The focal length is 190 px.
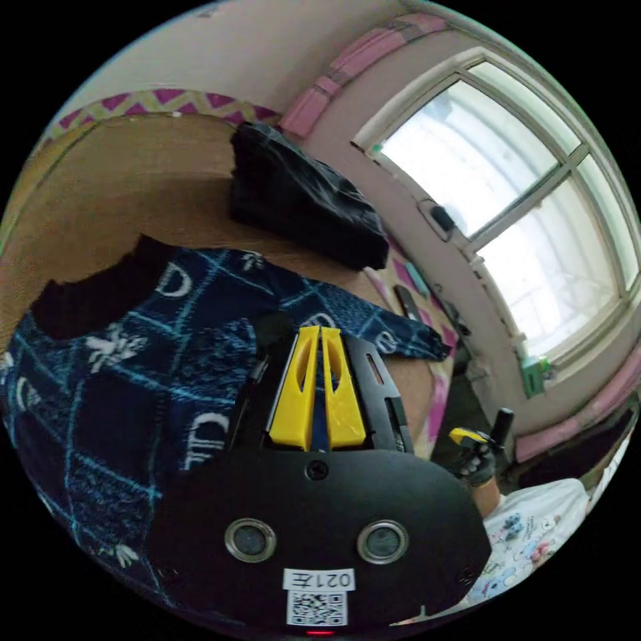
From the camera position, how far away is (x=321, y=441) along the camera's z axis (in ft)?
0.667

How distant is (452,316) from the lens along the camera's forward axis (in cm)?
86.7

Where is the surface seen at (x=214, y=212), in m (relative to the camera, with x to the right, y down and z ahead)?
(-0.211, -0.219, 0.288)

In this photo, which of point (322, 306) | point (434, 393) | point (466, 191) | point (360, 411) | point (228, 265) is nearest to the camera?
point (360, 411)

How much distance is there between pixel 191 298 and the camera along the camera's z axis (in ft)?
0.640

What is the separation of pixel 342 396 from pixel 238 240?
1.058 ft

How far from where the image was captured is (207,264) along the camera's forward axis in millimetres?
224

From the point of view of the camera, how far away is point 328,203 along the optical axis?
11.81 inches

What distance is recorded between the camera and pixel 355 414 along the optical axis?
69 mm

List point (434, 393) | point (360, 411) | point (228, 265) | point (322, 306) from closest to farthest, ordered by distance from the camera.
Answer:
point (360, 411) → point (228, 265) → point (322, 306) → point (434, 393)

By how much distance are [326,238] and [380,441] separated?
1.219 feet

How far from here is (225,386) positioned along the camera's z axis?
17.5cm

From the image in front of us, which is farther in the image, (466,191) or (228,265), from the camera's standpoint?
(466,191)

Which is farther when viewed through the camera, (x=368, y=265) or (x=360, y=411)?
(x=368, y=265)

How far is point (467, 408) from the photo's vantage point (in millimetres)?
897

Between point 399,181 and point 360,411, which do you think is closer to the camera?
point 360,411

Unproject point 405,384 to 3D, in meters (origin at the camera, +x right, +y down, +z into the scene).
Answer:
(0.175, 0.124, 0.370)

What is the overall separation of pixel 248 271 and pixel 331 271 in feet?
0.664

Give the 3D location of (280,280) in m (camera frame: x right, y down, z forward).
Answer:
(-0.069, -0.073, 0.290)

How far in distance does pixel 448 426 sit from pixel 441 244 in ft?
3.796

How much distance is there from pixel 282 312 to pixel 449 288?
1025 mm

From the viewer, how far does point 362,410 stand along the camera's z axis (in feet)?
0.232

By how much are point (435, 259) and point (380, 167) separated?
0.675 meters
